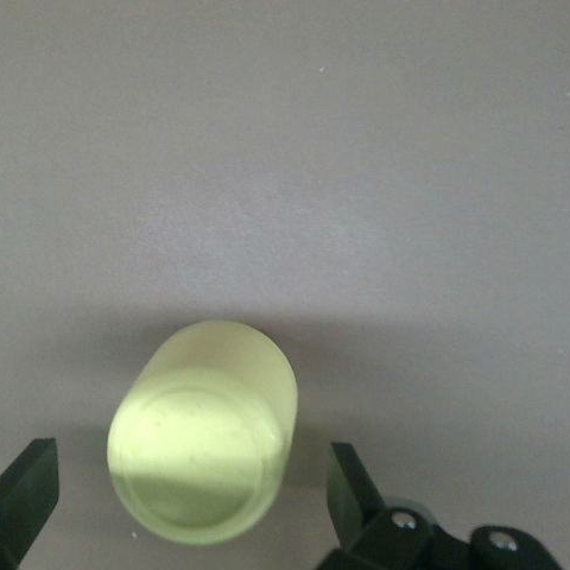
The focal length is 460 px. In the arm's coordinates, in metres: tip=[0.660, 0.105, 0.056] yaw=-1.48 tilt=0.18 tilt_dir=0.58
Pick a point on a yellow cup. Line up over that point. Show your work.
Yellow cup: at (202, 426)
Spot straight below the gripper: (197, 454)
Gap right in the picture ≈ 0.006 m
Gap up in the picture ≈ 0.017 m
Picture right, in the arm's axes = (cos(yaw), sin(yaw)) = (cos(-1.48), sin(-1.48)) = (0.091, -0.996)
Picture up, in the arm's axes = (-sin(yaw), cos(yaw)) = (0.996, 0.091)
Move = gap right * picture right + gap up * picture up = 0.006 * (0.091, -0.996) + 0.017 * (0.996, 0.091) = (0.017, -0.004) m
New position = tip + move = (0.660, 0.105) + (0.017, -0.004) = (0.677, 0.101) m
Distance to move = sqrt(0.017^2 + (-0.004)^2) = 0.017 m
Lined up already (within 0.02 m)? 0.017 < 0.02, so yes
